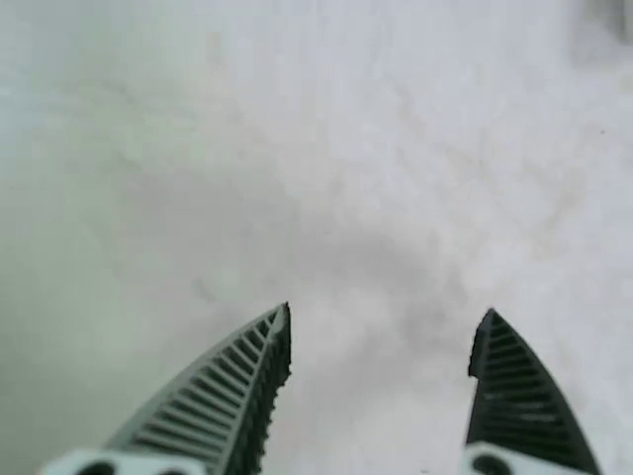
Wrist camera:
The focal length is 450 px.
> Would the white table at (298,148) be more than 5.6 centimetres from the camera in this shot? Return a boolean.
True
> Determine the distance from the white table at (298,148) to the spot at (343,202). In centimetres, please.
2.1
> How far does the camera sit from the spot at (482,74)? In centimetres, please.
12.4
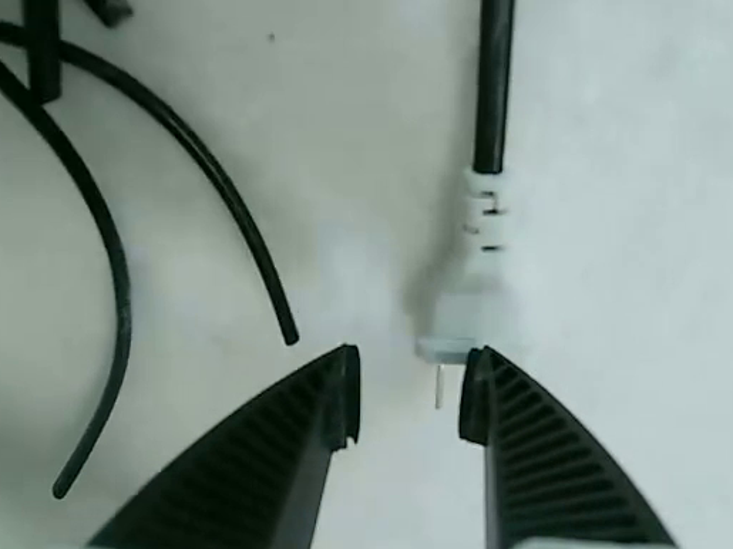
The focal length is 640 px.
> Would the white two-prong plug at (461,313) be more than 28 centimetres from the camera in this shot? Return a boolean.
False
> Determine the distance from the spot at (591,131) to the white two-prong plug at (461,313). In centimetres, please.
4.4
> How far does the camera sit from the spot at (349,167)? In centimetres, please.
12.1
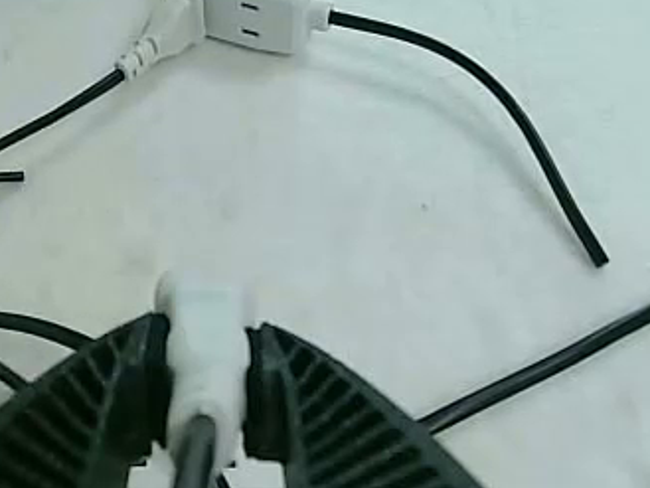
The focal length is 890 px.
> Would the outlet socket at (242,10) be more than 70 centimetres from the camera in this shot? Return a boolean.
False
> Determine the distance from the small white plug at (200,334) to the outlet socket at (242,10). In centimetres, please.
18.2
> How far does the camera sit from the small white plug at (200,334)? In centimetres, please.
13.2
